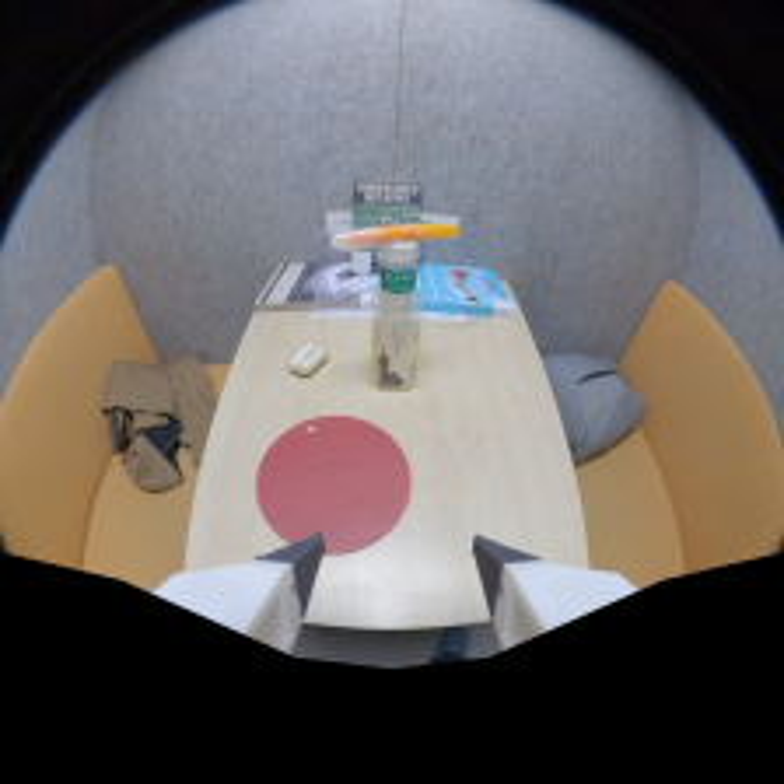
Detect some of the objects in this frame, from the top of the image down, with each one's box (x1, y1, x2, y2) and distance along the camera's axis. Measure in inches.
magazine: [354, 182, 424, 262]; 21.5 in
orange marker pen: [332, 224, 458, 252]; 10.8 in
clear plastic bottle: [371, 242, 420, 392]; 13.0 in
magazine: [256, 259, 514, 315]; 23.4 in
blue book: [416, 262, 514, 315]; 23.4 in
gray cushion: [542, 354, 648, 466]; 23.5 in
red round placemat: [256, 416, 410, 556]; 13.0 in

